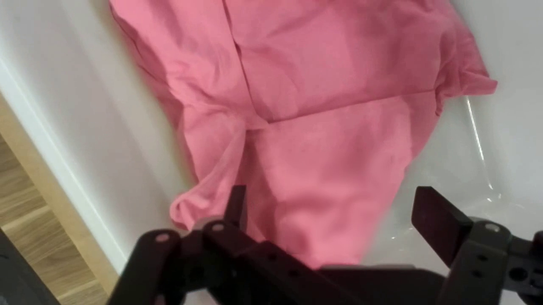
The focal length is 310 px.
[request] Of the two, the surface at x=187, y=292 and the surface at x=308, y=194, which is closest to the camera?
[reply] the surface at x=187, y=292
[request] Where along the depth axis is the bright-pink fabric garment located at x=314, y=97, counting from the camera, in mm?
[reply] 220 millimetres
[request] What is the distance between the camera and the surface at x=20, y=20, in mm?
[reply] 145 millimetres
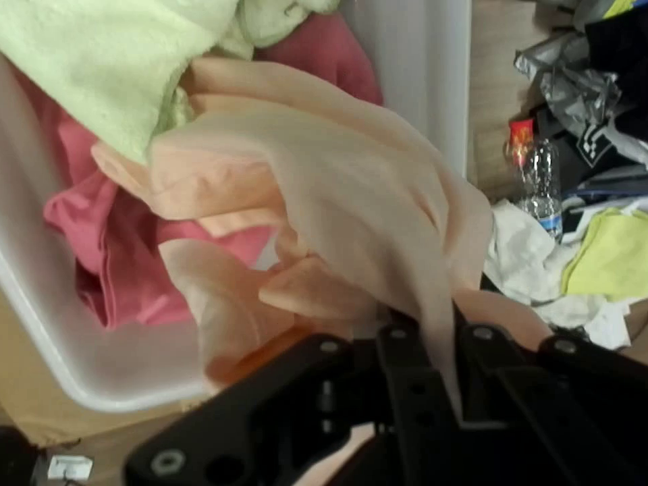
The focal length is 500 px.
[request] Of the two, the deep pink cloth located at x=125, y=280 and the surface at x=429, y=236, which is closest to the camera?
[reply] the surface at x=429, y=236
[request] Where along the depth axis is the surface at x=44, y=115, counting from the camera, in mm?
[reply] 305 millimetres
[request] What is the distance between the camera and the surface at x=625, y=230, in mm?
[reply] 756 millimetres
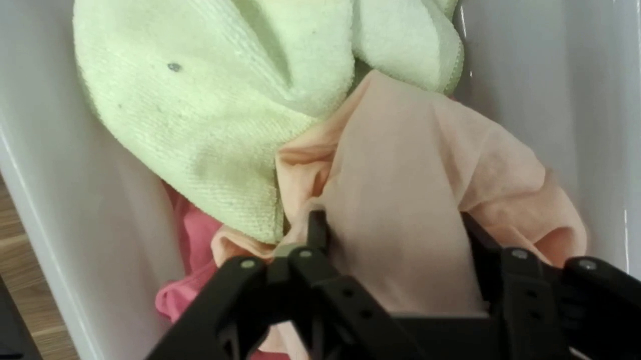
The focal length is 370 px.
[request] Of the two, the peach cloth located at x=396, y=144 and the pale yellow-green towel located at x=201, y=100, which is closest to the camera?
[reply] the peach cloth
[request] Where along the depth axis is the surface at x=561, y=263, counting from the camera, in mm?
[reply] 162 millimetres
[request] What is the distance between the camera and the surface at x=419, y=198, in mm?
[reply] 144 millimetres
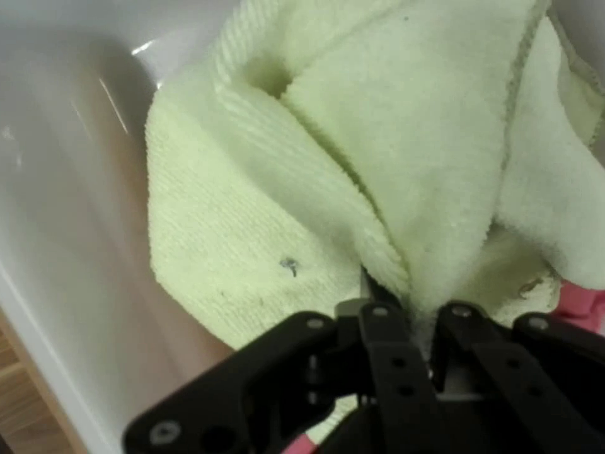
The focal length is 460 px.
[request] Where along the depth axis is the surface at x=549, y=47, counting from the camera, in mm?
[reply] 139 millimetres
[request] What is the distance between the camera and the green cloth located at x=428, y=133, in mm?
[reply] 134 millimetres
